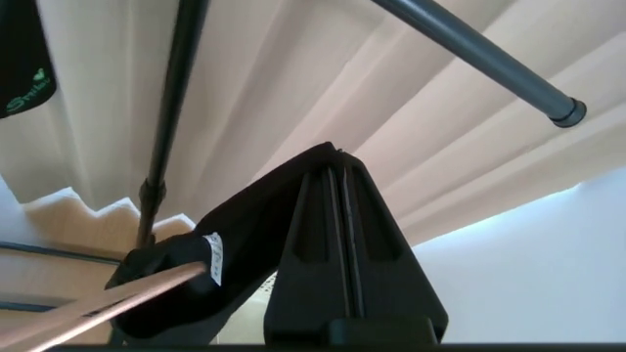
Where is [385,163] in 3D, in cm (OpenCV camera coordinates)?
(18.9, -2.9, 79.1)

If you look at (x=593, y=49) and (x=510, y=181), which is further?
(x=510, y=181)

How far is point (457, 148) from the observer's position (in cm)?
72.3

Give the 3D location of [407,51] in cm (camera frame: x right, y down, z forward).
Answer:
(16.4, -20.8, 53.0)

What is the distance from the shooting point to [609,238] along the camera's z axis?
2.279 feet

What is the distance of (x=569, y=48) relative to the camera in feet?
1.636

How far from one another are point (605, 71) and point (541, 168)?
0.921 feet

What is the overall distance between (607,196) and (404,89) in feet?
1.810

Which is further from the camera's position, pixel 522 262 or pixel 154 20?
pixel 522 262

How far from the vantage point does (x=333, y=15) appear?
489 mm

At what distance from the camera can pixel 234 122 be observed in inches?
28.63

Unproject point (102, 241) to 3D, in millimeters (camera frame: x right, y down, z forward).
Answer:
(-686, 218, 1038)

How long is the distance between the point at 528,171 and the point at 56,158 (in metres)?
1.238

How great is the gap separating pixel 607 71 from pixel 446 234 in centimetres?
65.4

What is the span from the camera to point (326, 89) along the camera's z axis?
61.6 cm

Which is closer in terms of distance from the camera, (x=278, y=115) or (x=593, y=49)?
(x=593, y=49)

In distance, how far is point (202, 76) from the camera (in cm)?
62.9

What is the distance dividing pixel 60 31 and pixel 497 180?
968mm

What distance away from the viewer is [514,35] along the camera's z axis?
0.480 meters

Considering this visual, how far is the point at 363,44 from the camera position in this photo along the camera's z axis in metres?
0.526

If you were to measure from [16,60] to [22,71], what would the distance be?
0.083 feet
